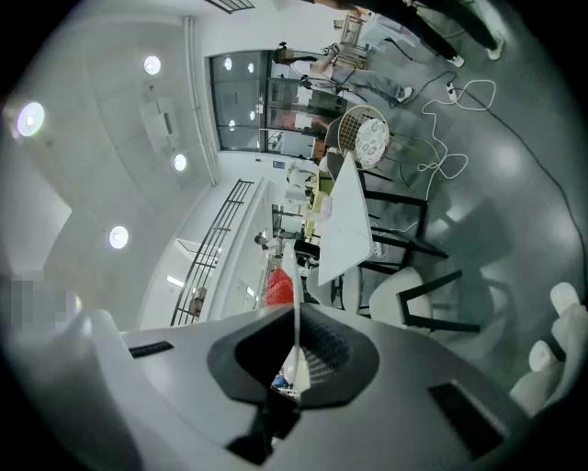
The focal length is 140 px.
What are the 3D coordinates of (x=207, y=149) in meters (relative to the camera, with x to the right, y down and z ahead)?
(-3.428, -3.271, 4.276)

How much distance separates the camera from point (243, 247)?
3951mm

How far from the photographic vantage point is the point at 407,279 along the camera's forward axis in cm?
58.7

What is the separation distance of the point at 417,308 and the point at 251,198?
5.28 meters

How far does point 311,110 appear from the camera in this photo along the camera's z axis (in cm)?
356.4

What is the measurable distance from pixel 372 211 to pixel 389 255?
728mm

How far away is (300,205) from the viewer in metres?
2.68

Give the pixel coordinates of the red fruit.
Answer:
(279, 287)

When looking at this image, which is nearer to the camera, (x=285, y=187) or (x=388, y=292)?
(x=388, y=292)

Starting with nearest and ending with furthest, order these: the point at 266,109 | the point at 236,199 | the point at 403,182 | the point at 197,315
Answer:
1. the point at 403,182
2. the point at 197,315
3. the point at 266,109
4. the point at 236,199

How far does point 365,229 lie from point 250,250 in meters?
4.41

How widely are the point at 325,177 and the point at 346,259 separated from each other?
2088 mm

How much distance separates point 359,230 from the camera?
57.2 cm

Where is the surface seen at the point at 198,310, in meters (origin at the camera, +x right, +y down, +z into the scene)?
(-2.553, 1.955, 2.923)

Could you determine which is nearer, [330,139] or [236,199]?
[330,139]

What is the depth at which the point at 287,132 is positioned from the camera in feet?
13.85

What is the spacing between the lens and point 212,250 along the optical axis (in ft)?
12.58

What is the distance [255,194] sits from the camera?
5147mm
